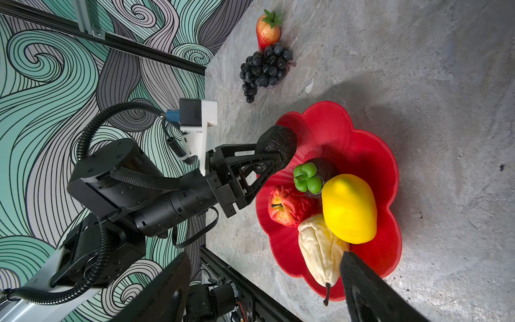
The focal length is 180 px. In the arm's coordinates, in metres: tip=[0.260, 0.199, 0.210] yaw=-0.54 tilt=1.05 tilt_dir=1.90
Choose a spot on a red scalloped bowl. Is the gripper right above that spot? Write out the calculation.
Red scalloped bowl: at (328, 136)
Going straight down, the gripper lands at: (384, 222)
Gap right in the image ≈ -0.078 m
Gap up in the image ≈ 0.105 m
Image right, in the arm's axes = (cos(yaw), sin(yaw)) = (cos(-0.54), sin(-0.54)) = (0.858, -0.514)
Image up, in the arm's axes = (-sin(yaw), cos(yaw)) = (0.514, 0.858)
Move = gap right × image right + gap up × image up = -0.078 × (0.858, -0.514) + 0.105 × (0.514, 0.858) = (-0.013, 0.130) m
New position = tip + move = (0.260, 0.199) + (-0.013, 0.130) = (0.247, 0.329) m
Distance to move = √((-0.013)² + 0.130²) = 0.131 m
Lined up (within 0.02 m)? 0.131 ≥ 0.02, so no
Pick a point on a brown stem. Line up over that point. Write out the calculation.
Brown stem: at (328, 285)
Going straight down, the gripper lands at: (384, 222)
Gap right in the image ≈ -0.055 m
Gap up in the image ≈ -0.073 m
Image right, in the arm's axes = (cos(yaw), sin(yaw)) = (cos(-0.54), sin(-0.54)) = (0.858, -0.514)
Image up, in the arm's axes = (-sin(yaw), cos(yaw)) = (0.514, 0.858)
Move = gap right × image right + gap up × image up = -0.055 × (0.858, -0.514) + (-0.073) × (0.514, 0.858) = (-0.085, -0.034) m
New position = tip + move = (0.260, 0.199) + (-0.085, -0.034) = (0.175, 0.165) m
Distance to move = √((-0.085)² + (-0.034)²) = 0.092 m
Lined up before the move (within 0.02 m)? 0.092 ≥ 0.02, so no
